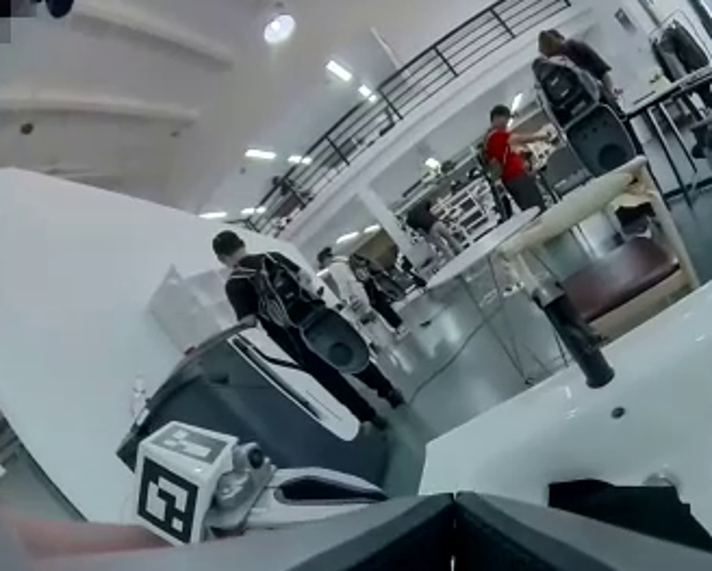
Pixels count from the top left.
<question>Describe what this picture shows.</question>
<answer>It is a tilted, wide-angle view of a bright indoor workspace with several people standing around, some wearing backpack-like gear, with white furniture, a chair and an upper level with a black railing.</answer>
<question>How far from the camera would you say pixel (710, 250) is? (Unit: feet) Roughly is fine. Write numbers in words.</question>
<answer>three feet</answer>
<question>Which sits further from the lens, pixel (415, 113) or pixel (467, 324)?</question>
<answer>pixel (415, 113)</answer>
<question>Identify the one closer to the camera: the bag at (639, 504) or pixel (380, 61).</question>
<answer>the bag at (639, 504)</answer>
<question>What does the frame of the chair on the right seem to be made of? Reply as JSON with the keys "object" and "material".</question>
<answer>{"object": "chair frame", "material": "wood"}</answer>
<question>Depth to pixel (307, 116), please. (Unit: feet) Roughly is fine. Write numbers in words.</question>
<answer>twenty feet</answer>
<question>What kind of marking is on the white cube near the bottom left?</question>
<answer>It has a blocky black-and-white square marker pattern, like a fiducial tag.</answer>
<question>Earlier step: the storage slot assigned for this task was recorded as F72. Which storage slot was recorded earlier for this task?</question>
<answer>The recorded storage slot was F72.</answer>
